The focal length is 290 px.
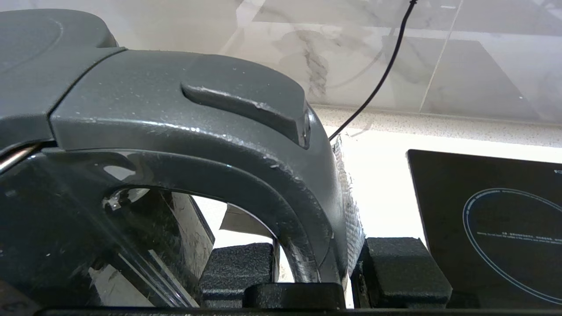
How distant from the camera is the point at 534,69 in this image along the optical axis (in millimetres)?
479

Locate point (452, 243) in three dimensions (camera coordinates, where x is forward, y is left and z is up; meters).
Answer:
(0.419, -0.252, -0.119)

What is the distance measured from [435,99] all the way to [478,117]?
0.10 m

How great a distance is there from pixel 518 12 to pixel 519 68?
0.319 feet

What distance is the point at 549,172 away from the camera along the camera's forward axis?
1.686ft

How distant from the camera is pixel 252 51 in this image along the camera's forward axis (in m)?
0.53

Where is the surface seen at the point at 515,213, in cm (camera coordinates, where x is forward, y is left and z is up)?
(45.3, -37.4, -8.1)

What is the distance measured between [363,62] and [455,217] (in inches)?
11.93

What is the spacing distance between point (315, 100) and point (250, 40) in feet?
0.56

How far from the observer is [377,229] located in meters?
0.44

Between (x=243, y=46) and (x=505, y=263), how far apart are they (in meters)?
0.54

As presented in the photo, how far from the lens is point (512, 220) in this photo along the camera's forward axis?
0.44m

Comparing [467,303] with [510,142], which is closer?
[467,303]

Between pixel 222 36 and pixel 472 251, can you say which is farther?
pixel 222 36

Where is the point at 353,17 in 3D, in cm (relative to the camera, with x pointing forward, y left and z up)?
(46.7, -11.9, 23.8)

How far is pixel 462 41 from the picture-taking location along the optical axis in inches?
18.33

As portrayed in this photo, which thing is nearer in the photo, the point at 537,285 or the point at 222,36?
the point at 537,285

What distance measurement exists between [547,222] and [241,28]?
588mm

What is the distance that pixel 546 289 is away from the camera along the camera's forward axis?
369mm

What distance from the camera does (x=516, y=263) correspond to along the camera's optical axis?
0.40m

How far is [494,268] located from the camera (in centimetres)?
39.0
